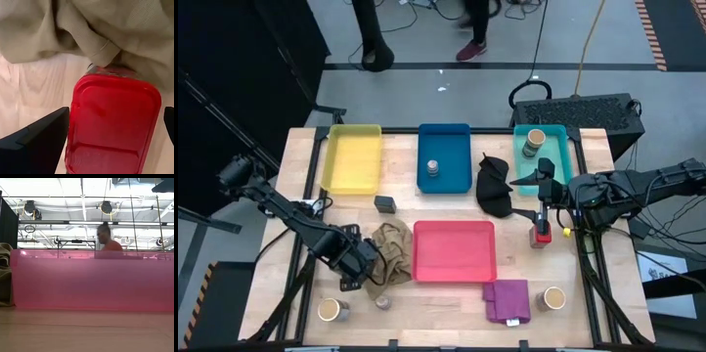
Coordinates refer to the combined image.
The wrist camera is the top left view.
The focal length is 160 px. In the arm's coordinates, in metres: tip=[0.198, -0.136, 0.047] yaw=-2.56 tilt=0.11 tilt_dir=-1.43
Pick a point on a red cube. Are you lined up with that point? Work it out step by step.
Red cube: pixel (112, 122)
Spot straight below the gripper: (115, 115)
Error right in the picture ≈ -0.005 m
Error up in the picture ≈ 0.008 m, after correcting for the viewing angle (in raw pixels, the point is below the landing spot)
Picture right, in the arm's axes = (cos(yaw), sin(yaw)) = (cos(-2.56), sin(-2.56)) = (-0.836, -0.549)
Picture up, in the arm's axes = (-sin(yaw), cos(yaw)) = (0.549, -0.836)
Move = error right * picture right + error up * picture up = -0.005 * (-0.836, -0.549) + 0.008 * (0.549, -0.836) = (0.009, -0.004) m
New position = tip + move = (0.198, -0.136) + (0.009, -0.004) = (0.207, -0.140) m
Distance to move = sqrt(0.009^2 + (-0.004)^2) = 0.010 m
Lined up (within 0.02 m)? 0.010 < 0.02, so yes
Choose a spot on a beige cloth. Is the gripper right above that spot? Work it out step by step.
Beige cloth: pixel (91, 29)
Spot straight below the gripper: (115, 115)
Error right in the picture ≈ -0.016 m
Error up in the picture ≈ 0.058 m
Picture right, in the arm's axes = (cos(yaw), sin(yaw)) = (cos(-2.56), sin(-2.56)) = (-0.836, -0.549)
Picture up, in the arm's axes = (-sin(yaw), cos(yaw)) = (0.549, -0.836)
Move = error right * picture right + error up * picture up = -0.016 * (-0.836, -0.549) + 0.058 * (0.549, -0.836) = (0.045, -0.040) m
New position = tip + move = (0.198, -0.136) + (0.045, -0.040) = (0.243, -0.176) m
Distance to move = sqrt(0.045^2 + (-0.040)^2) = 0.060 m
Lined up (within 0.02 m)? 0.060 >= 0.02, so no
